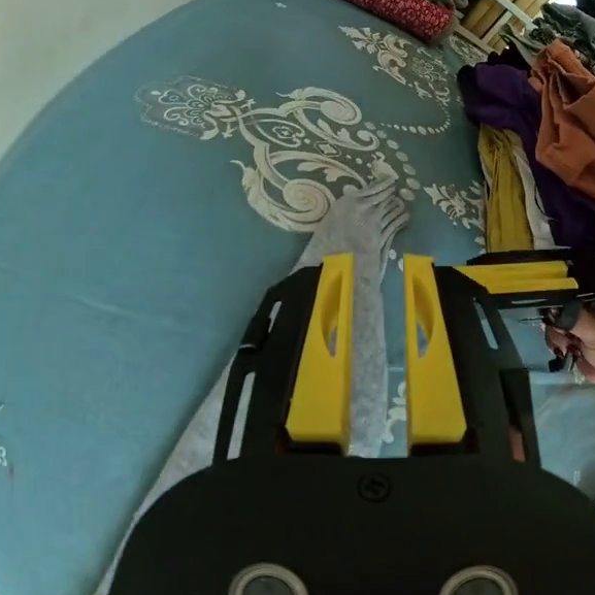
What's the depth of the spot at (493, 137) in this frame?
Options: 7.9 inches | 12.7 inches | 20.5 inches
12.7 inches

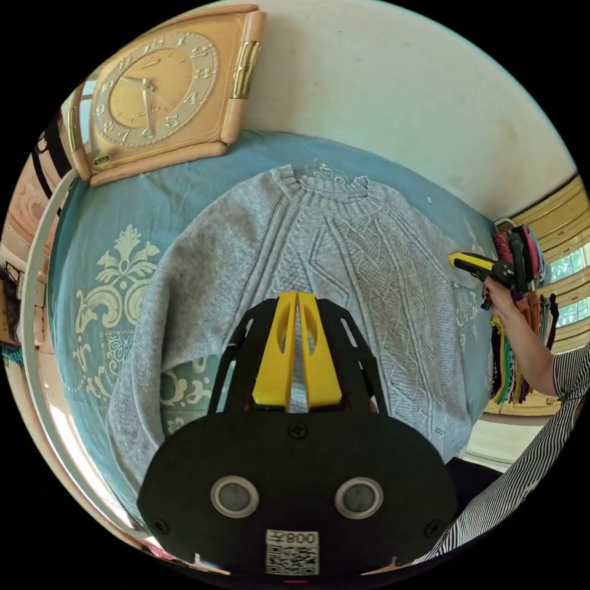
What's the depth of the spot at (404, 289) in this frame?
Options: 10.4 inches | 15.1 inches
10.4 inches

